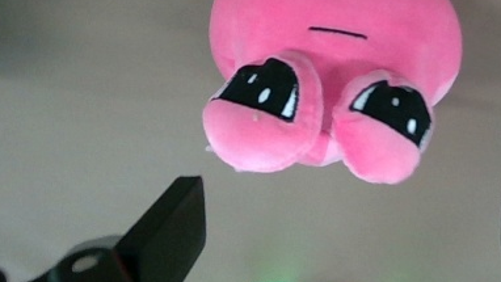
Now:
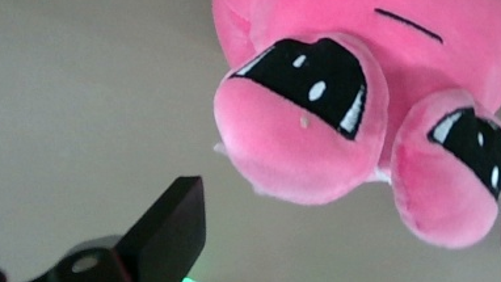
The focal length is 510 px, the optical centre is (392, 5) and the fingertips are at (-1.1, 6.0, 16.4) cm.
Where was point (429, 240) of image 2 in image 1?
[370, 180]
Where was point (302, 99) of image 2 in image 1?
[253, 103]
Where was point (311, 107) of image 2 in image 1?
[260, 107]
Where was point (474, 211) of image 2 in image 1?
[393, 153]
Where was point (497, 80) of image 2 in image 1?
[432, 54]
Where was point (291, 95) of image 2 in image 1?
[246, 102]
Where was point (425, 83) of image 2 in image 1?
[356, 71]
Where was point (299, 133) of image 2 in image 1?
[253, 125]
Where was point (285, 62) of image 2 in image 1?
[242, 82]
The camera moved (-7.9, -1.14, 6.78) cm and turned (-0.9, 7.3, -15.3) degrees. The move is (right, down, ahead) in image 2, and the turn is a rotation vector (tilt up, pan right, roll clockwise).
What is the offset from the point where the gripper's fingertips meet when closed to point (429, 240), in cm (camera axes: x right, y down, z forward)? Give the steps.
Same point in image 1: (370, 180)
Lens distortion: small
Without the rotation = (370, 180) rotated by (0.9, -7.3, 15.3) degrees = (260, 154)
Parallax in x = 260 − 429 = -169 px
Pixels from centre = 260 − 392 = -132 px
Depth = (focal length × move right − pixels from centre × move ahead) ÷ parallax = (510 × (-7.9) − (-132) × 6.78) ÷ (-169) = (-4029 − (-894.96)) ÷ (-169) = -3134.04 ÷ (-169) = 18.5 cm
Right of the camera = (x − centre x) × depth ÷ focal length = (429 − 392) × 18.5 ÷ 510 = 1.3 cm
Down from the camera = (y − centre y) × depth ÷ focal length = (240 − 5) × 18.5 ÷ 510 = 8.5 cm
From the fingertips = (right, down, depth) − fingertips = (1.3, 8.5, 18.5) − (-1.1, 6.0, 16.4) = (2.4, 2.5, 2.1) cm
Is that point where the fingertips would close? no
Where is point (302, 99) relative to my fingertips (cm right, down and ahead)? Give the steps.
Same point in image 1: (253, 103)
Lens distortion: small
Without the rotation = (253, 103) rotated by (0.9, -7.3, 15.3) degrees = (160, 48)
Parallax in x = 160 − 302 = -142 px
Pixels from centre = 160 − 392 = -232 px
Depth = (focal length × move right − pixels from centre × move ahead) ÷ parallax = (510 × (-7.9) − (-232) × 6.78) ÷ (-142) = (-4029 − (-1572.96)) ÷ (-142) = -2456.04 ÷ (-142) = 17.3 cm
Right of the camera = (x − centre x) × depth ÷ focal length = (302 − 392) × 17.3 ÷ 510 = -3.1 cm
Down from the camera = (y − centre y) × depth ÷ focal length = (99 − 5) × 17.3 ÷ 510 = 3.2 cm
From the fingertips = (right, down, depth) − fingertips = (-3.1, 3.2, 17.3) − (-1.1, 6.0, 16.4) = (-2.0, -2.8, 0.9) cm
Is that point where the fingertips would close? no
